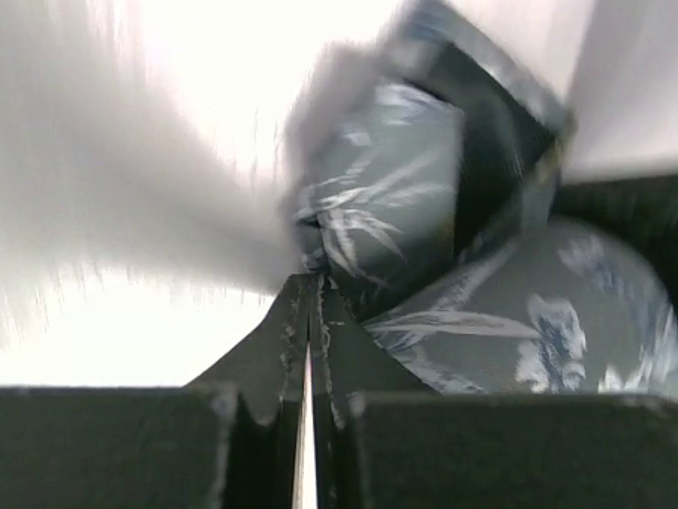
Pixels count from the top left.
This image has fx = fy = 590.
**The spot at column 530, row 75 farther than the spot at column 171, row 45 by in centimeters? Just the number.**
3.8

**More than 7 centimetres between the camera and the spot at column 211, row 235?**
Yes

**Camera-to-spot at column 220, row 119 range in centimeters? Just the number.**
11.7

**What's the depth of the spot at column 330, row 271 in this frame in centimeters? Just the number.**
14.4

